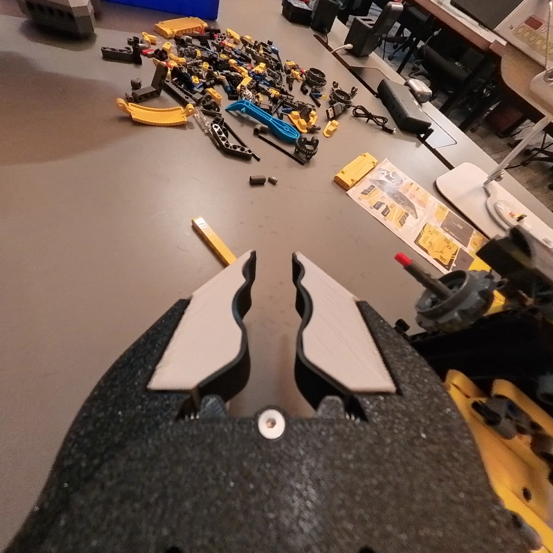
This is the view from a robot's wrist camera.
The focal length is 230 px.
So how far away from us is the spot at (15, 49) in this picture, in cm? 23.4 cm.
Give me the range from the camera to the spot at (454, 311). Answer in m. 0.107 m.
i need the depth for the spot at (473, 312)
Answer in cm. 10.2 cm.
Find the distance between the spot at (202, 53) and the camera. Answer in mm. 321 mm.
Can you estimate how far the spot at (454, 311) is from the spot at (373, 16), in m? 4.185 m.
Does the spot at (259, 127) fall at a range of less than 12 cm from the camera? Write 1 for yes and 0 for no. 0
